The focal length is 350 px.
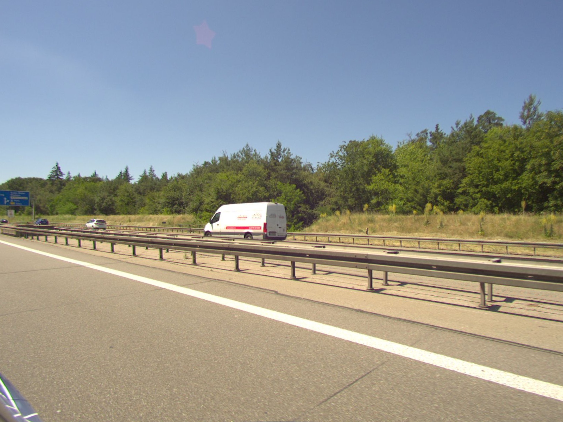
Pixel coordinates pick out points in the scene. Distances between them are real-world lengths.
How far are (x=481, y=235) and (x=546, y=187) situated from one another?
61.5ft

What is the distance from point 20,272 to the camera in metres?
9.81

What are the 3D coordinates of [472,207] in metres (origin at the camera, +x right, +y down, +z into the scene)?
(20.31, -0.35, 37.33)

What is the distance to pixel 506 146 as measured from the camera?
3823 cm

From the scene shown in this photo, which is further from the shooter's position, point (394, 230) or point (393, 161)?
point (393, 161)

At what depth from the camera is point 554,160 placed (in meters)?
31.8

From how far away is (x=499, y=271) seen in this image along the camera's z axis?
17.0 ft

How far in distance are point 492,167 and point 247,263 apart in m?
33.6

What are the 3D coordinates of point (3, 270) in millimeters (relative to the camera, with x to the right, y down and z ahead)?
(-8126, 1682, 10252)

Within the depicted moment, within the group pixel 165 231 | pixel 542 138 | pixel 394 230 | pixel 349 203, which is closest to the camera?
pixel 394 230

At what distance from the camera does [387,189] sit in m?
43.0

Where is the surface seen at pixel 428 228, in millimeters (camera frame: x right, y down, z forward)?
(11614, 1319, 27841)

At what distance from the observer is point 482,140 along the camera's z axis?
4264 cm

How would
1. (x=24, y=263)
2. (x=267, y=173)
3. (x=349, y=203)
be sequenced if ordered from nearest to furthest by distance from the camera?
(x=24, y=263), (x=349, y=203), (x=267, y=173)

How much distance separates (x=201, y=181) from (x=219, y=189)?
21.7 meters

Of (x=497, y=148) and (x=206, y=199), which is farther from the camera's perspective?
(x=206, y=199)

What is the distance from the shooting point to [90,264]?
11444 millimetres

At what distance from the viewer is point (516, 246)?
20614 mm

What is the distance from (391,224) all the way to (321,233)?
12.9m

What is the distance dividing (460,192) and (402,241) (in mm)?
19800

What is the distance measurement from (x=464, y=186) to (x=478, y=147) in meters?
6.41

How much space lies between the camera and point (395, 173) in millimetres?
48104

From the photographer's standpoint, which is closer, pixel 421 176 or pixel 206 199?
pixel 421 176
